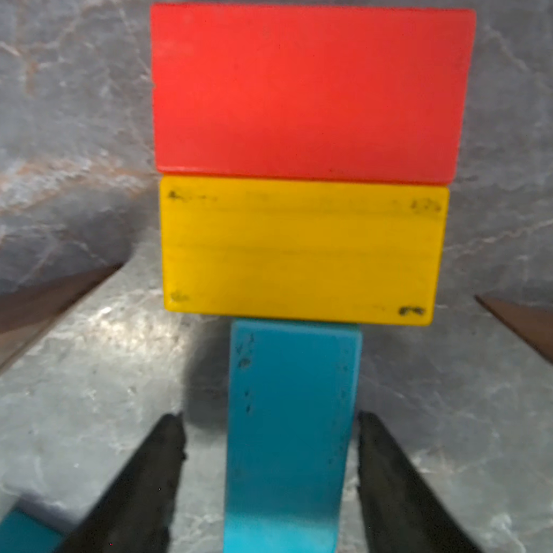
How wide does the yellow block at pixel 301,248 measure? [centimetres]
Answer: 2.8cm
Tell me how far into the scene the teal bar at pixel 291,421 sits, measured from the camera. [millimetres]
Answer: 84mm
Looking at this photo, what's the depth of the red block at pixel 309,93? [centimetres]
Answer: 7.0cm
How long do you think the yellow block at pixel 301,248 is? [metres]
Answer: 0.058m
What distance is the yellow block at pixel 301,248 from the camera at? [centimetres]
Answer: 7.6cm
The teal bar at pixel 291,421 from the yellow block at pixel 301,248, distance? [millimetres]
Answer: 39mm
